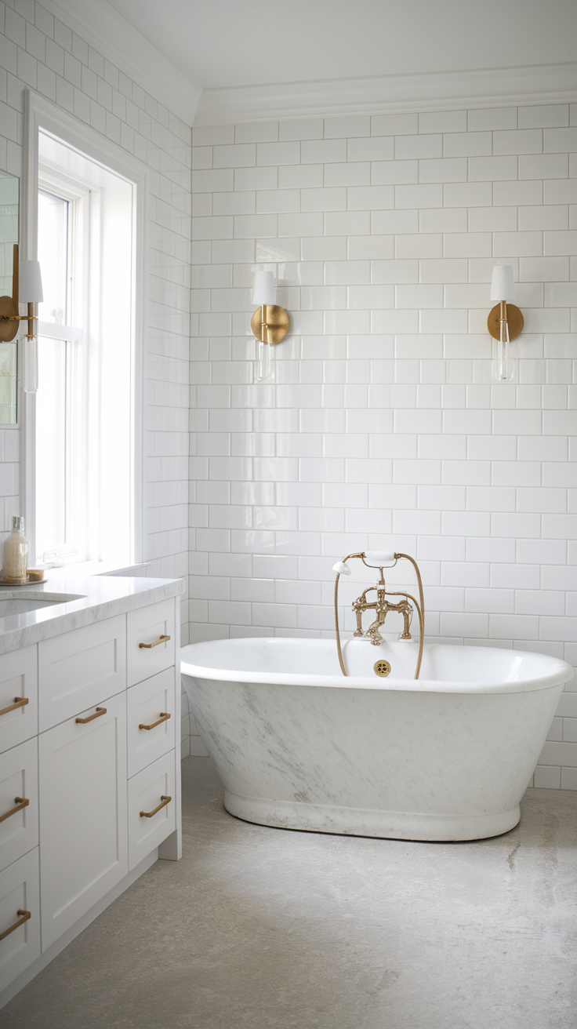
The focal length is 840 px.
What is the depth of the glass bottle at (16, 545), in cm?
267.0
